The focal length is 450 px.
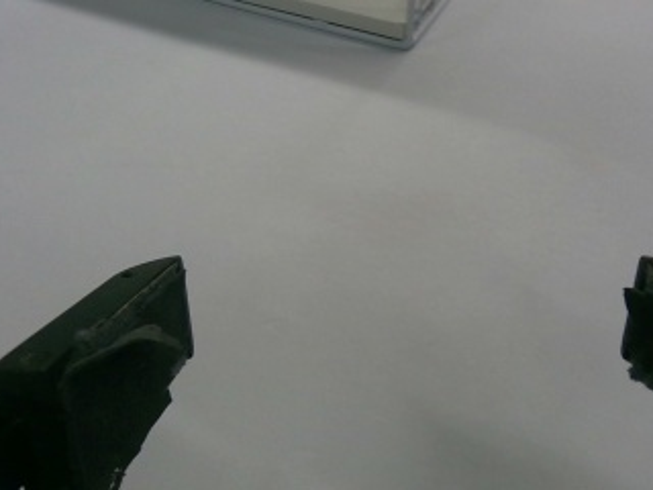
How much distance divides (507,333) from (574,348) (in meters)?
0.023

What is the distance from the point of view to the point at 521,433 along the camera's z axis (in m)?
0.135

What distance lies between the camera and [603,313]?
154 millimetres

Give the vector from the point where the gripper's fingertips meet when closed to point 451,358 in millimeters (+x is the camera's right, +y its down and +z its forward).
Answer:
(25, 33, 39)

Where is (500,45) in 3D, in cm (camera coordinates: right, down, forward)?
(10.2, -11.6, 25.0)

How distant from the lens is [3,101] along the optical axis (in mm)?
257

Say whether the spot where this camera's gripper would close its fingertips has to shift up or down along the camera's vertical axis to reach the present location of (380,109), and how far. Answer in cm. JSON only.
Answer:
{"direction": "up", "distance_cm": 7.7}

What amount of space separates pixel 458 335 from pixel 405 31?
177mm

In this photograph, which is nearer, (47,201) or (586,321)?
(586,321)

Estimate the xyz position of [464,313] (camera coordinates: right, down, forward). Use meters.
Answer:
(0.051, 0.025, 0.159)

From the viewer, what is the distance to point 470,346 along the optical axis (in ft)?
0.500

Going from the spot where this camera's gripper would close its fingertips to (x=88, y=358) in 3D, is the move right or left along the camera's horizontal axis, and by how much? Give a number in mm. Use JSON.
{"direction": "left", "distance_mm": 51}

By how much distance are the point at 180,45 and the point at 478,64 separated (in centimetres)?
17.8

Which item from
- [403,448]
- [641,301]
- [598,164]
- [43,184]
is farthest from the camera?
[43,184]

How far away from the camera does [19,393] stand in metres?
0.059

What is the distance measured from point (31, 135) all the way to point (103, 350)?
8.66 inches

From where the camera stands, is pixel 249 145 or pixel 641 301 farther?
pixel 249 145

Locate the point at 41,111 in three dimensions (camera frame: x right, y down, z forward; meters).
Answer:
(-0.151, -0.071, 0.249)

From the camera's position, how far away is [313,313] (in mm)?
165

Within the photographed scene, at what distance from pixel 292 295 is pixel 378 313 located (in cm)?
3.3

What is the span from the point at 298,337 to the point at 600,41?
0.244 m

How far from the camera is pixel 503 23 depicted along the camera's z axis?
0.263 m

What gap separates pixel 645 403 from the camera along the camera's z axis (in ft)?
0.445

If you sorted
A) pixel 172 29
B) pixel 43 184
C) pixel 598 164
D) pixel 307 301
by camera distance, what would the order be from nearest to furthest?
pixel 307 301 < pixel 598 164 < pixel 43 184 < pixel 172 29

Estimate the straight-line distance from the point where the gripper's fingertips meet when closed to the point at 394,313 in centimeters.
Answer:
5.5

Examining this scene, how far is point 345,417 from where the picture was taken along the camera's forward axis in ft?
0.471

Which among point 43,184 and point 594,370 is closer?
point 594,370
